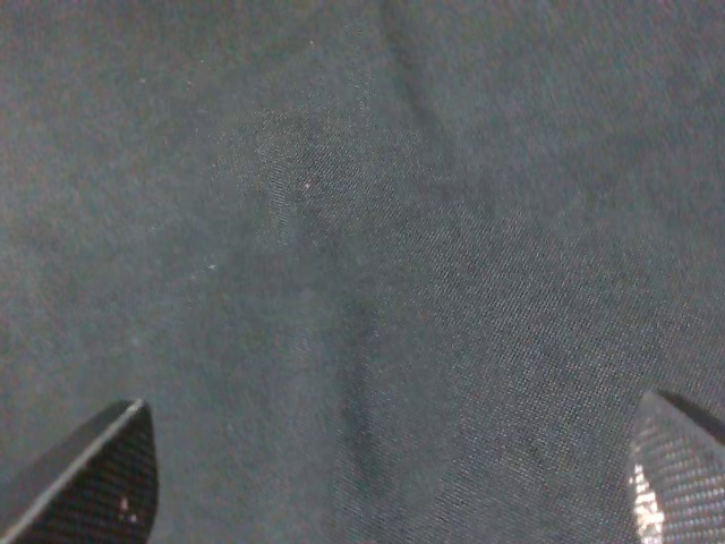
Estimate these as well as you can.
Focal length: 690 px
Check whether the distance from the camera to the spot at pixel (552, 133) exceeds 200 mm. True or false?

true

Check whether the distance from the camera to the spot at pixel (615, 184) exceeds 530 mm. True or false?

false

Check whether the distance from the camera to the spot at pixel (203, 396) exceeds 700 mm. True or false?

false

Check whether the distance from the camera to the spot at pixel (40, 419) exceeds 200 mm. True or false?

true

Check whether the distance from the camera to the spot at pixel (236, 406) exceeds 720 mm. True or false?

false

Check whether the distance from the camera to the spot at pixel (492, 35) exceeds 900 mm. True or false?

false

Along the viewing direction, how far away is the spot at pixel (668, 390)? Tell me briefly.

I'd estimate 337 mm.

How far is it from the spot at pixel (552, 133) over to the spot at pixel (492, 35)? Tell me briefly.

Roughly 79 mm in a straight line.

